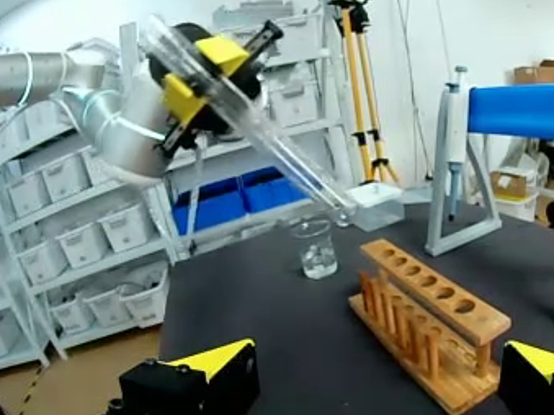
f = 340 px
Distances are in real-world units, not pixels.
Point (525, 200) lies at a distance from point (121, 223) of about 2.57 meters.
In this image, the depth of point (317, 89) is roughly 2.29 meters.
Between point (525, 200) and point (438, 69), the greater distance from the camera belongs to point (438, 69).
